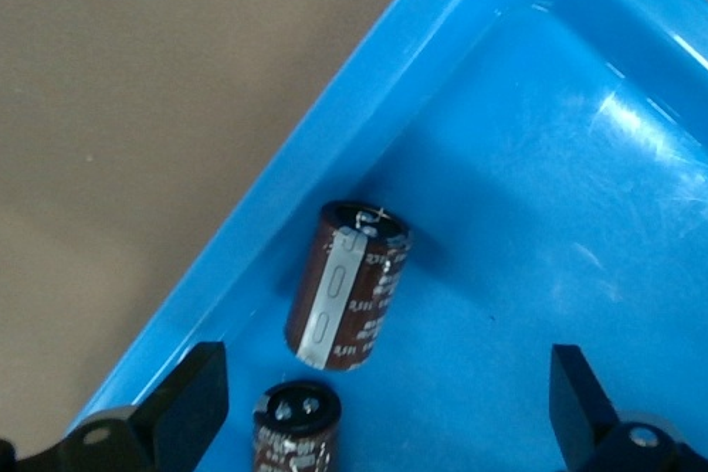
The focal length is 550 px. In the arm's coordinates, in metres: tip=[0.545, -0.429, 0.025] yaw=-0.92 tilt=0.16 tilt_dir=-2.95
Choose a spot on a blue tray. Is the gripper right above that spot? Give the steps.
Blue tray: at (703, 176)
Spot straight below the gripper: (399, 322)
Error right in the picture ≈ 0.098 m
Error up in the picture ≈ 0.053 m
Picture right, in the arm's axes = (cos(yaw), sin(yaw)) = (cos(-0.92), sin(-0.92)) = (0.606, -0.796)
Picture up, in the arm's axes = (-sin(yaw), cos(yaw)) = (0.796, 0.606)
Move = error right · picture right + error up · picture up = 0.098 · (0.606, -0.796) + 0.053 · (0.796, 0.606) = (0.102, -0.046) m
Target = tip + move = (0.545, -0.429) + (0.102, -0.046) = (0.647, -0.475) m
Length of the move = √(0.102² + (-0.046)²) = 0.112 m
Lined up (within 0.02 m)? 0.112 ≥ 0.02, so no
